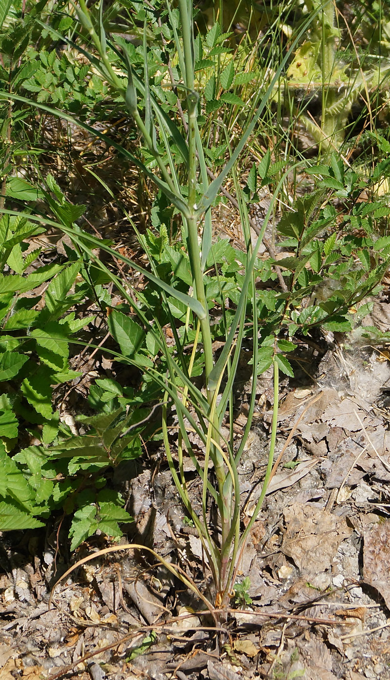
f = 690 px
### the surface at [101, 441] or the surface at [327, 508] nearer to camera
surface at [101, 441]

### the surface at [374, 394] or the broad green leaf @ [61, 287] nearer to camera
broad green leaf @ [61, 287]

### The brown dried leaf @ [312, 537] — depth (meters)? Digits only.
0.667

